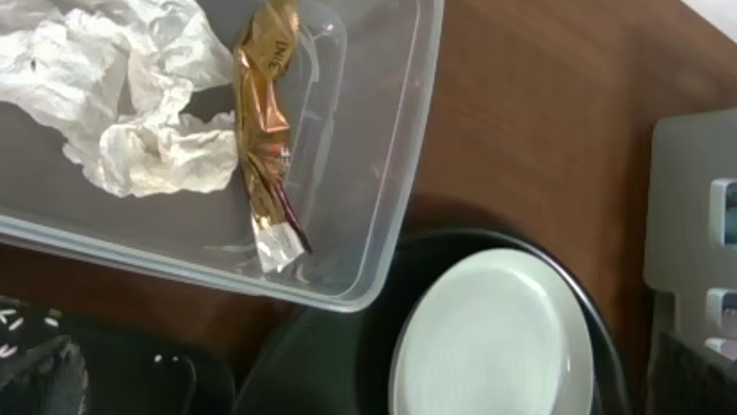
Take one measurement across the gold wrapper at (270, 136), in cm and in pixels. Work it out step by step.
Real size ~ 15.2 cm
Edges: (265, 3), (276, 270)
Size in the image = sqrt((276 - 265)**2 + (270 - 3)**2) = 267 px
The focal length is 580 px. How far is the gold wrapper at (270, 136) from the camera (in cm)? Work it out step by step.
Distance = focal length * real size / size in the image = 580 * 15.2 / 267 = 33.0 cm
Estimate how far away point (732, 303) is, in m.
0.483
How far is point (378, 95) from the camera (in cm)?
32.8
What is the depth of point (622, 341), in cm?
51.4
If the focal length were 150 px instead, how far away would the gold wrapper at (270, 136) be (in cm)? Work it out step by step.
Distance = focal length * real size / size in the image = 150 * 15.2 / 267 = 8.5 cm
